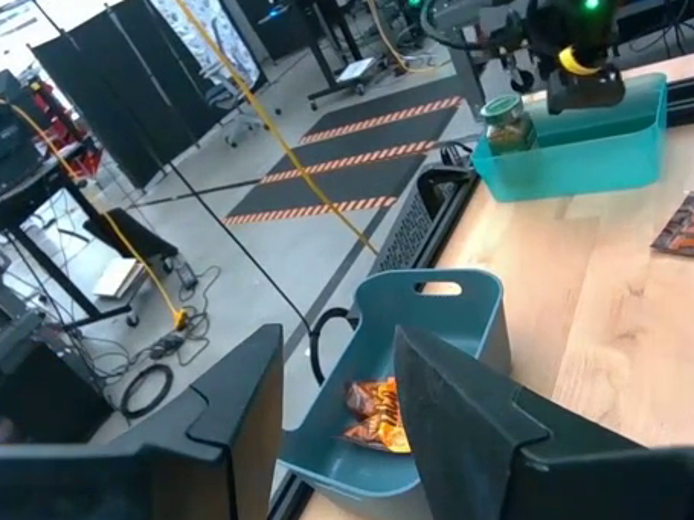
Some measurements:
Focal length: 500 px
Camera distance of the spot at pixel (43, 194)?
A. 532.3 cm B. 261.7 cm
B. 261.7 cm

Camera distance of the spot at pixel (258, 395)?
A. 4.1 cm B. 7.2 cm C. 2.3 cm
B. 7.2 cm

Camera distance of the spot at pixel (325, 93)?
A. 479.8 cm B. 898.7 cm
A. 479.8 cm

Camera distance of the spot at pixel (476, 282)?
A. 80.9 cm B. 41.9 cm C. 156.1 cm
B. 41.9 cm

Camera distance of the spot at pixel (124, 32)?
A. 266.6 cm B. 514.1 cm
B. 514.1 cm

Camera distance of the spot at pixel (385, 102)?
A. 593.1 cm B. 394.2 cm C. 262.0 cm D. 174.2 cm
B. 394.2 cm

